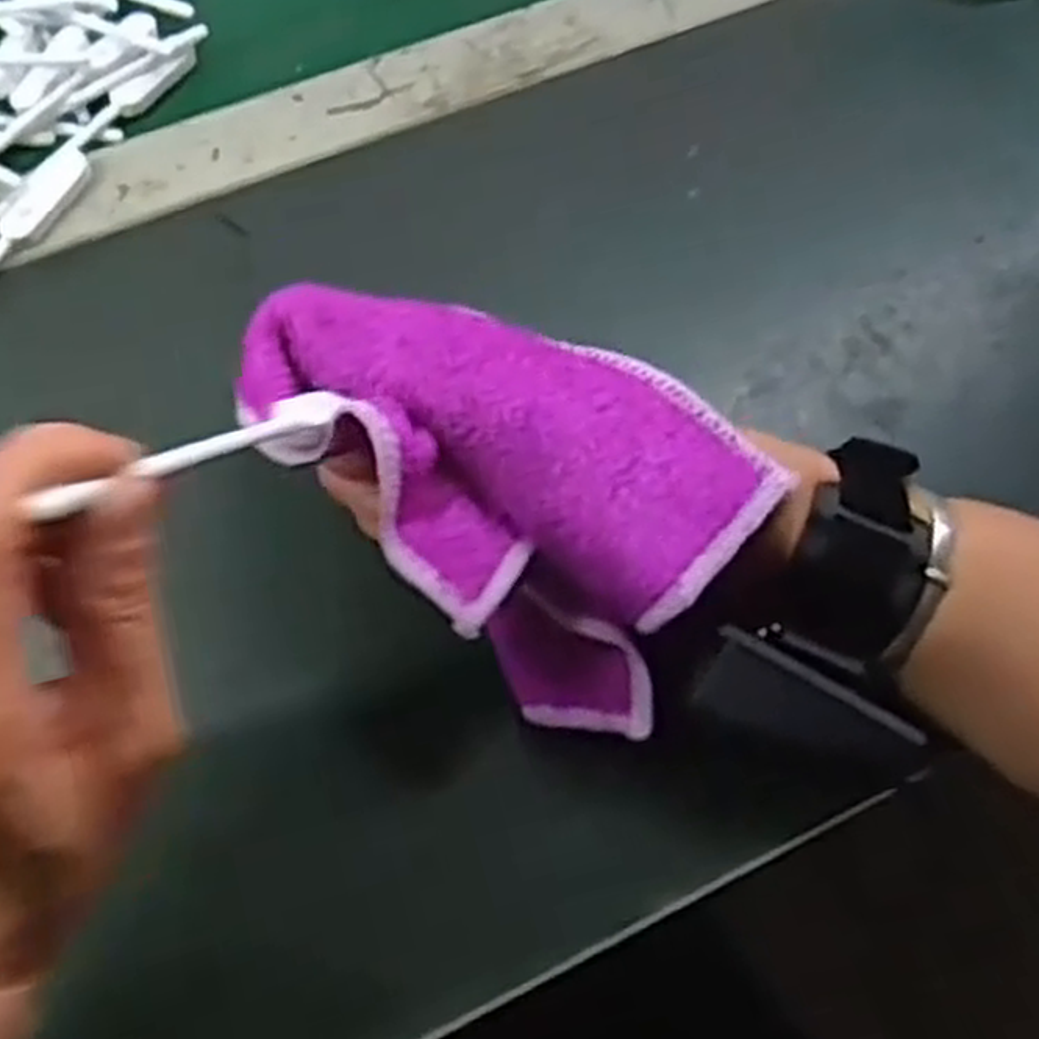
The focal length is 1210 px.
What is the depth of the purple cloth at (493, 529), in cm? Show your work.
Edge pixels: (245, 327), (709, 588)
Real size ~ 16.3 cm
Size in the image = sqrt((709 - 245)**2 + (588 - 327)**2) = 532 px
Depth = focal length * real size / size in the image = 1210 * 16.3 / 532 = 37.1 cm
